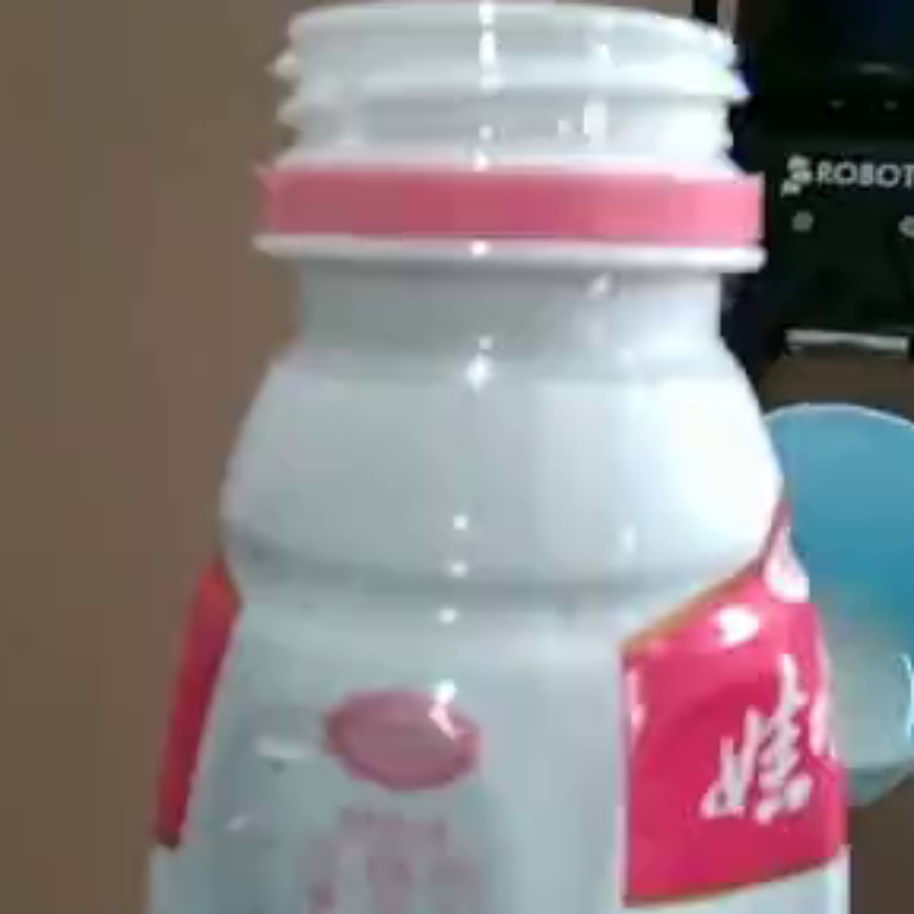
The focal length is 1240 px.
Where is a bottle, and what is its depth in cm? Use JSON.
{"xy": [496, 893], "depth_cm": 8.3}
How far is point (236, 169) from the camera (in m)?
0.41
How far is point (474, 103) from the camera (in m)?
0.09
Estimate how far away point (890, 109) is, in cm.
28.2
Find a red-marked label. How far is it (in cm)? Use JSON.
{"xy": [737, 785], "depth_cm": 8.9}
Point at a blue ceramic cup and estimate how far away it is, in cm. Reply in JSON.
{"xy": [912, 553], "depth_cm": 27.2}
